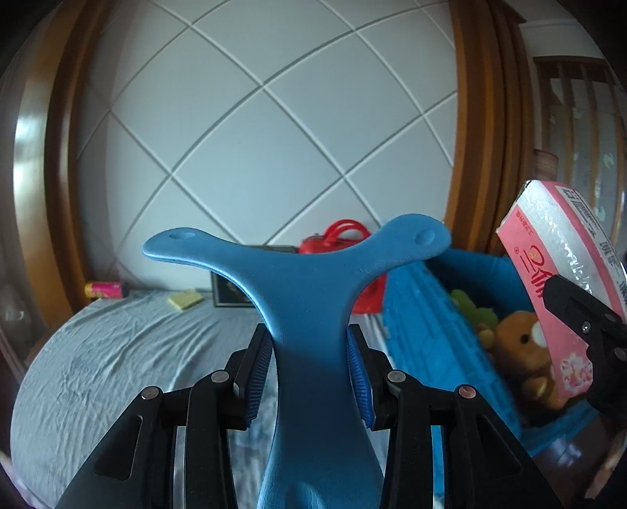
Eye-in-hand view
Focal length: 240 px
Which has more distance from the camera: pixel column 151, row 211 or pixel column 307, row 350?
Pixel column 151, row 211
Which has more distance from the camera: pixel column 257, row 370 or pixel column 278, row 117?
Pixel column 278, row 117
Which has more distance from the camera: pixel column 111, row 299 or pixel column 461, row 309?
Pixel column 111, row 299
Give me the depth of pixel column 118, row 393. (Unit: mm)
372 mm
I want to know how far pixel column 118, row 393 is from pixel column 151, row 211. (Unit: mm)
604 mm
